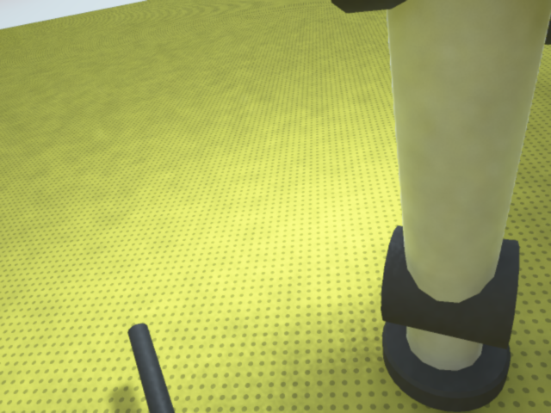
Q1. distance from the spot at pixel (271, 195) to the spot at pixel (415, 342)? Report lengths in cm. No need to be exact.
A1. The Euclidean distance from the spot at pixel (271, 195) to the spot at pixel (415, 342) measures 45 cm.

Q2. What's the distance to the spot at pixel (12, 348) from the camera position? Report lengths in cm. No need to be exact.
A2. The camera is separated from the spot at pixel (12, 348) by 62 cm.

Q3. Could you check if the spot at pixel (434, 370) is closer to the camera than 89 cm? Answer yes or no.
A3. Yes

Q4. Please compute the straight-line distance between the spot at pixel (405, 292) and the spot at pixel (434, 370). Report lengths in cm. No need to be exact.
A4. The straight-line distance between the spot at pixel (405, 292) and the spot at pixel (434, 370) is 12 cm.

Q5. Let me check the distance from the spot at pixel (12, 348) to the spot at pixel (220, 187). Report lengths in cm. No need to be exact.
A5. The actual distance between the spot at pixel (12, 348) and the spot at pixel (220, 187) is close to 47 cm.

